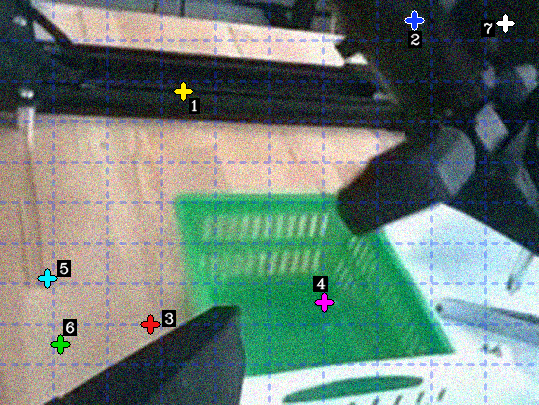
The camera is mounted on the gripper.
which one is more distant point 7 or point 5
Point 5
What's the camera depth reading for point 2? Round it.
11 in
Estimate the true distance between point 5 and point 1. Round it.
8 in
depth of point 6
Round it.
15 in
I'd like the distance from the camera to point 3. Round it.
16 in
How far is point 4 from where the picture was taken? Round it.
17 in
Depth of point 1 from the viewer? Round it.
22 in
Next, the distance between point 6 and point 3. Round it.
2 in
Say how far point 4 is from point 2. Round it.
8 in
